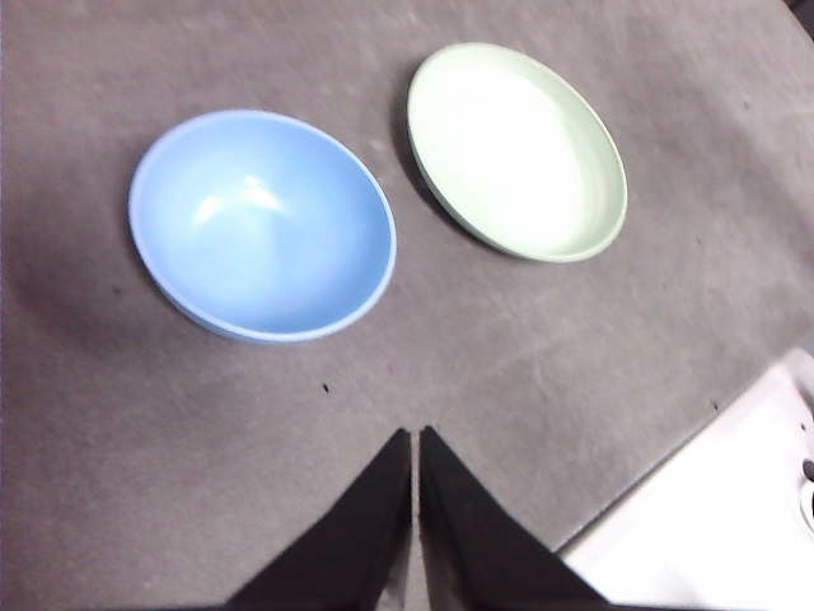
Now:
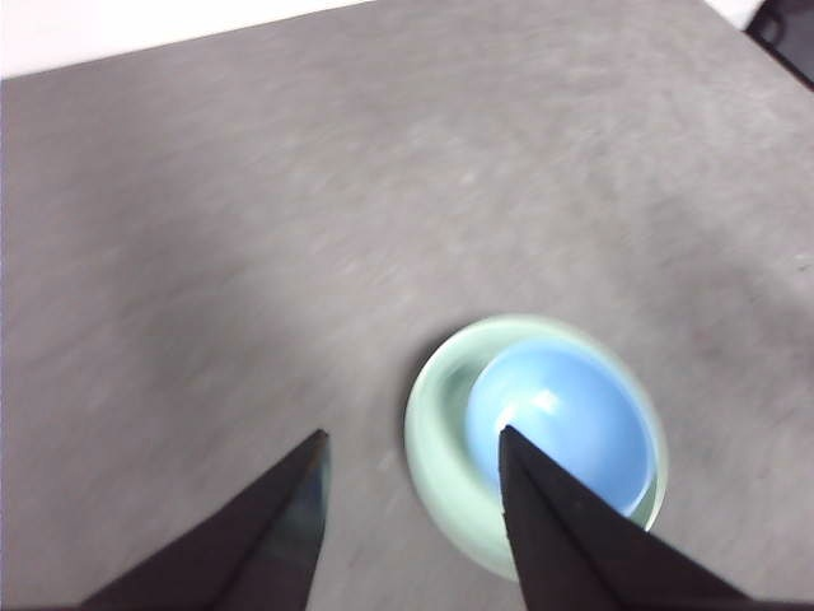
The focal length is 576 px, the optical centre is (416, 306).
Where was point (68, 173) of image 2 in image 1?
out of view
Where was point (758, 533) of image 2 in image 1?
[692, 282]
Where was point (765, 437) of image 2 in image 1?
[704, 216]
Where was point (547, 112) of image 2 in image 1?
out of view
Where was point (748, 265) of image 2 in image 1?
[704, 88]
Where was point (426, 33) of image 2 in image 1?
out of view
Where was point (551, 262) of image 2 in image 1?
[543, 32]
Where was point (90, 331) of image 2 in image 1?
out of view
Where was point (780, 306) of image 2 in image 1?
[726, 126]
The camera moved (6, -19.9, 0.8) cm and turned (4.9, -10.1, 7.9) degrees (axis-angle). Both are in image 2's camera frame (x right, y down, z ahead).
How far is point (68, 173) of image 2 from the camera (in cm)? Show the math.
In image 1: out of view, so can't triangulate
Estimated depth ~ 49.2 cm
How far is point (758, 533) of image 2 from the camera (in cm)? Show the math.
In image 1: (692, 282)
Lens distortion: small
Without the rotation = (692, 282) rotated by (-4.9, 10.1, -7.9) degrees = (825, 282)
Parallax in y = 282 - 533 = -251 px
Pixels from centre = 282 - 306 = -24 px
Depth = (focal length * move down - pixels from centre * move ahead) / parallax = (576 * (-19.9) - (-24) * 0.8) / (-251) = (-11462.4 - (-19.2)) / (-251) = -11443.2 / (-251) = 45.6 cm
